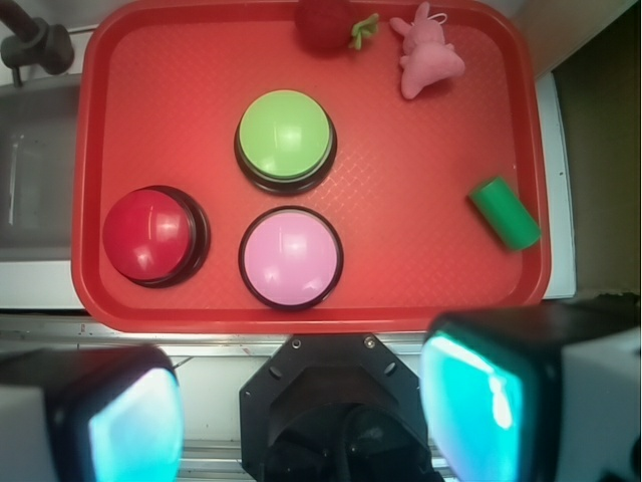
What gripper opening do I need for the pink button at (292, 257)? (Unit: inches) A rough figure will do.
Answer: approximately 3 in
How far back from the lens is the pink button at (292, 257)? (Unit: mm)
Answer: approximately 250 mm
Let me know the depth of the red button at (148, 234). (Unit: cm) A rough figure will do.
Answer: approximately 25 cm
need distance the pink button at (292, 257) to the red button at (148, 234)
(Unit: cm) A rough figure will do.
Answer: approximately 11 cm
